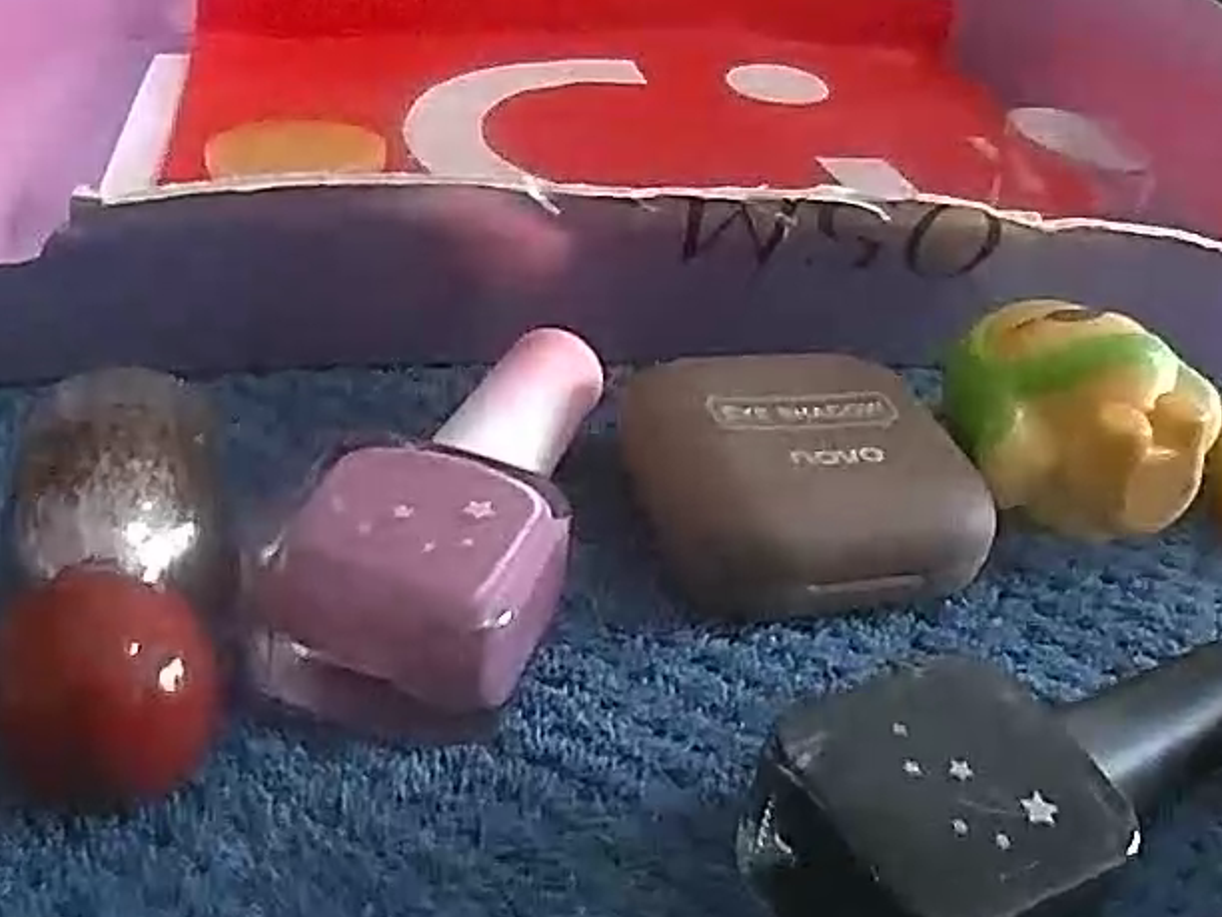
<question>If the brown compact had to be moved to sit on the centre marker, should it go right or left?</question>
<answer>left</answer>
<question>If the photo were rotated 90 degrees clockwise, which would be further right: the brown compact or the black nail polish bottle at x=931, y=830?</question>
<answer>the brown compact</answer>
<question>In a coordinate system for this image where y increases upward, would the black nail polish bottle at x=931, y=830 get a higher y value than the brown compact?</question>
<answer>no</answer>
